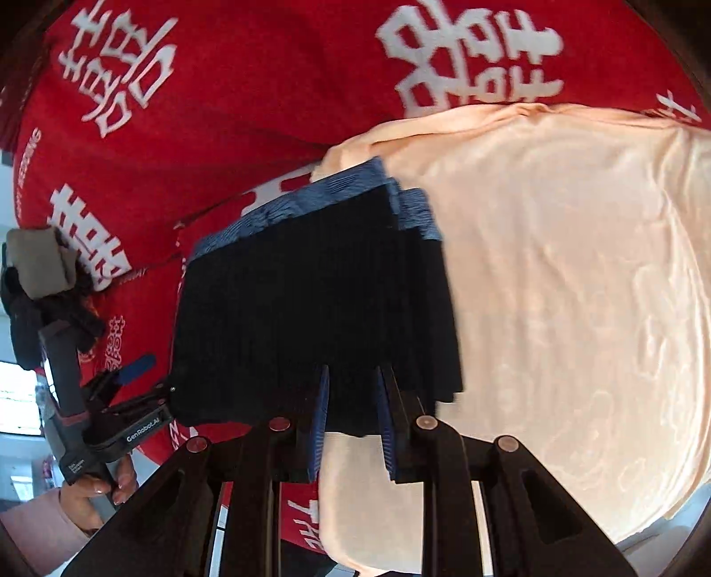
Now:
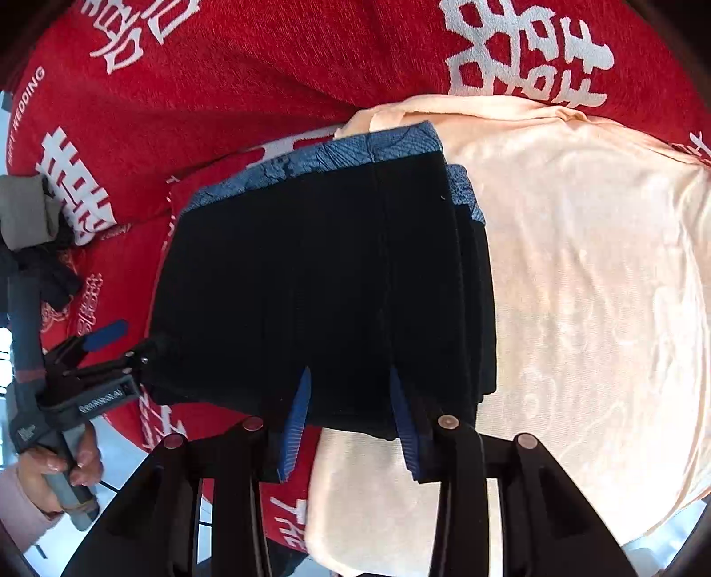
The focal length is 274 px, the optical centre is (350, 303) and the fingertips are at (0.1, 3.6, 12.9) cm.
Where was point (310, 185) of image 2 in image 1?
[286, 230]
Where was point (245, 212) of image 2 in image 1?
[239, 258]
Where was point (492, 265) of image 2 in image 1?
[452, 276]
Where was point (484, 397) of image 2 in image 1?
[455, 396]
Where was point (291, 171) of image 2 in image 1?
[270, 220]
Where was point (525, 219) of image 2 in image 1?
[487, 225]
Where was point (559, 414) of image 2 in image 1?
[537, 406]
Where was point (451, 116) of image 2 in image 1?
[412, 138]
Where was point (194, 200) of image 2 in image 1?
[199, 248]
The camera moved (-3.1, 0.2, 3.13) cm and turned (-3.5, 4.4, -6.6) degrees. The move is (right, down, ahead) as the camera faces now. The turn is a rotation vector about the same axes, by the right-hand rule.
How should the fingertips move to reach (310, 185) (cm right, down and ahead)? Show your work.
In image 1: (286, 230)
Lens distortion: small
Corrected for the turn = (286, 230) rotated by (3.5, -4.4, 6.6) degrees = (272, 202)
Shift in x = 272 − 310 = -38 px
Pixels from centre = 272 − 350 = -78 px
Depth = (focal length × move right − pixels from centre × move ahead) / shift = (274 × (-3.1) − (-78) × 3.13) / (-38) = (-849.4 − (-244.14)) / (-38) = -605.26 / (-38) = 15.9 cm
Right of the camera ≈ -2.5 cm
Down from the camera ≈ -7.4 cm
From the fingertips = (right, down, depth) − fingertips = (-2.5, -7.4, 15.9) − (0.1, 3.6, 12.9) = (-2.6, -11.0, 3.0) cm
Would the fingertips close on that exact spot? no
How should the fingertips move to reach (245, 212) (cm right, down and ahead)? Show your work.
In image 1: (239, 258)
Lens distortion: small
Corrected for the turn = (239, 258) rotated by (3.5, -4.4, 6.6) degrees = (219, 224)
Shift in x = 219 − 245 = -26 px
Pixels from centre = 219 − 350 = -131 px
Depth = (focal length × move right − pixels from centre × move ahead) / shift = (274 × (-3.1) − (-131) × 3.13) / (-26) = (-849.4 − (-410.03)) / (-26) = -439.37 / (-26) = 16.9 cm
Right of the camera ≈ -7.1 cm
Down from the camera ≈ -6.2 cm
From the fingertips = (right, down, depth) − fingertips = (-7.1, -6.2, 16.9) − (0.1, 3.6, 12.9) = (-7.2, -9.8, 4.0) cm
Would the fingertips close on that exact spot? no
